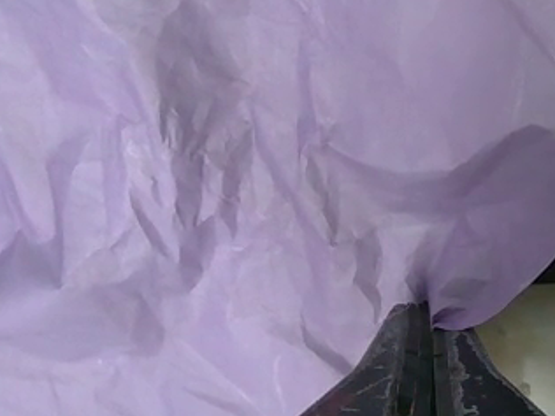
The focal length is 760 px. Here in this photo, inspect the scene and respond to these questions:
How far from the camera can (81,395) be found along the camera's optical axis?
21.4 centimetres

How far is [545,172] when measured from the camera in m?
0.122

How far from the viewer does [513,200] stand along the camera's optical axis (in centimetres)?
12.6

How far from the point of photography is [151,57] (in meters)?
0.163

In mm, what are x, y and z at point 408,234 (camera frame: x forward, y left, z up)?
(141, -24, -5)

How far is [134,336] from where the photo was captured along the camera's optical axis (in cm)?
19.5

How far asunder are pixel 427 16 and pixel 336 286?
58mm

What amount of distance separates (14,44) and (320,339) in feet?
0.313

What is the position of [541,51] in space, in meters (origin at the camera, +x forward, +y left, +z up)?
(0.116, -0.042, 0.025)

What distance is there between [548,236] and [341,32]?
0.052 meters

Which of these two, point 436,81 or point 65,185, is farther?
point 65,185

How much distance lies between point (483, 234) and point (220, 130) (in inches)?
2.34

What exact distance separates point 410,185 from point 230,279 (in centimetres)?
5.2

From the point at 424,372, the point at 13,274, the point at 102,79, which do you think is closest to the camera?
the point at 424,372

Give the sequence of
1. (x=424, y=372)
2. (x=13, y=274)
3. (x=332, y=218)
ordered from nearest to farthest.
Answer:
(x=424, y=372)
(x=332, y=218)
(x=13, y=274)

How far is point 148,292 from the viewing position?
0.187 m

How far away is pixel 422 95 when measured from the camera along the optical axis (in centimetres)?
13.0

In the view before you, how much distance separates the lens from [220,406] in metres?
0.187

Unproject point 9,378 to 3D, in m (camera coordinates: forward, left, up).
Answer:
(0.230, 0.072, -0.047)

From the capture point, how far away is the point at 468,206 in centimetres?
13.1

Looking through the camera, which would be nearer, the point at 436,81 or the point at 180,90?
the point at 436,81

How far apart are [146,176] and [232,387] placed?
0.170 feet

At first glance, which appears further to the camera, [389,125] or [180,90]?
[180,90]
